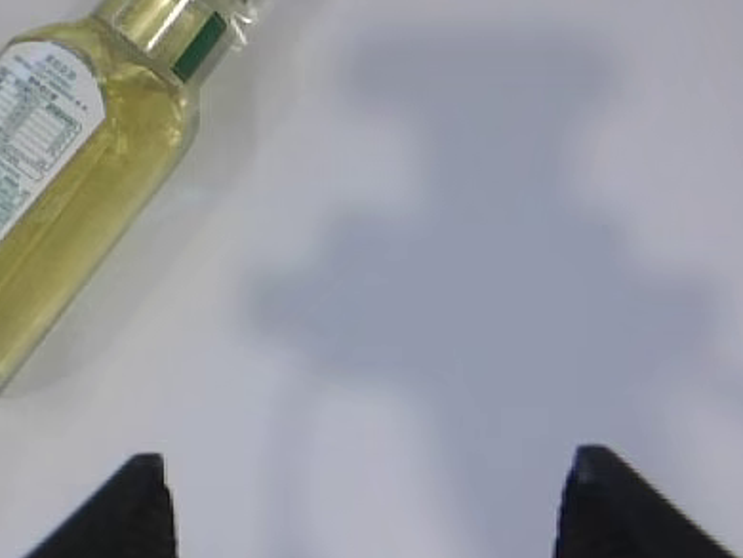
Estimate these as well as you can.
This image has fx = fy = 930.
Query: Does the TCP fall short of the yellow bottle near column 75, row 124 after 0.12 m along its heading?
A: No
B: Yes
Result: B
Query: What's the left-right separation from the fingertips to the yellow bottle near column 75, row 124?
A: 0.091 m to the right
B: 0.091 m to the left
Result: B
